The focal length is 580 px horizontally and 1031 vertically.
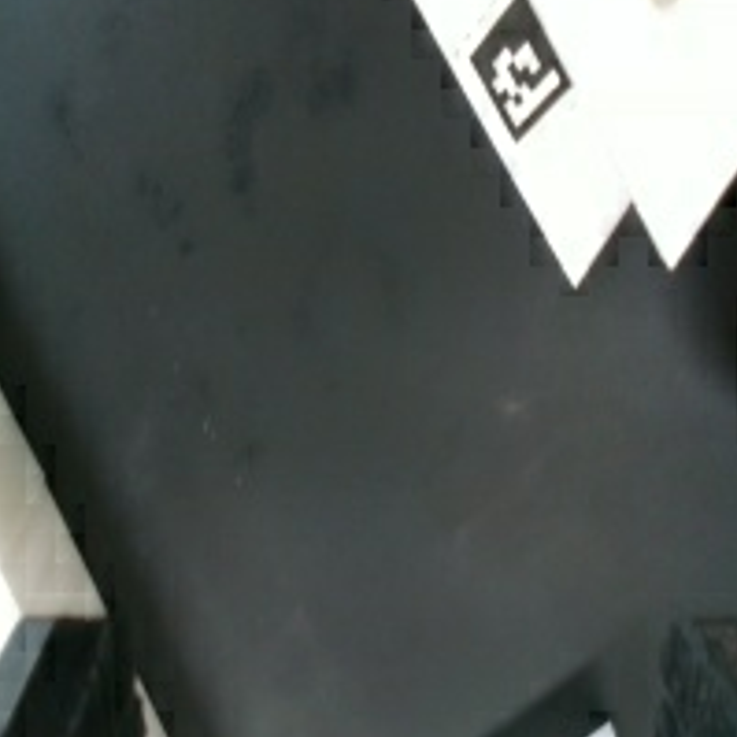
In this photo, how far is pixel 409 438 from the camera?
20.2 centimetres

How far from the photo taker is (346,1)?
17.1cm

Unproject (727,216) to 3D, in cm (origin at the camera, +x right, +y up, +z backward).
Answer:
(11.3, 2.7, -18.6)

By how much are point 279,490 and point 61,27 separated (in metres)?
0.106

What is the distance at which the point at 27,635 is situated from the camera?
0.075m

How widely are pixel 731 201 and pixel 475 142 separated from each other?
0.266ft

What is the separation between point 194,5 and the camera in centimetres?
17.0

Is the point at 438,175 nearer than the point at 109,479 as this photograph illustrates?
Yes

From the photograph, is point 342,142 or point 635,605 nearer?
point 342,142

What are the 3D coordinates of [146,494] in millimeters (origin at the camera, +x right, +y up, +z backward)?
(-78, -25, -206)

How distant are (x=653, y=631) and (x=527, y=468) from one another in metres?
0.063

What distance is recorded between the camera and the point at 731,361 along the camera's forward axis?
197 millimetres

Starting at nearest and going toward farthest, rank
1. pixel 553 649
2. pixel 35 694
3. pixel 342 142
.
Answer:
pixel 35 694 → pixel 342 142 → pixel 553 649

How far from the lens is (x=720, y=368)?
0.198 m

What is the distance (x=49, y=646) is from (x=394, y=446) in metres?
0.138

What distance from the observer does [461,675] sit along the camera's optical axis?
0.224m

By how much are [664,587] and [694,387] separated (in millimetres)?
45

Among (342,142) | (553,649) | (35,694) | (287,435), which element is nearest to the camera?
(35,694)

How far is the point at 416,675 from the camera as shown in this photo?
0.224 metres

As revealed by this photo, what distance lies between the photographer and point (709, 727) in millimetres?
74

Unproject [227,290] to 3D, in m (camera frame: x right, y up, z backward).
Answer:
(-0.046, 0.014, -0.190)

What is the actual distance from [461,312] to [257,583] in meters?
0.092

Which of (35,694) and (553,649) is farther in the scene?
(553,649)
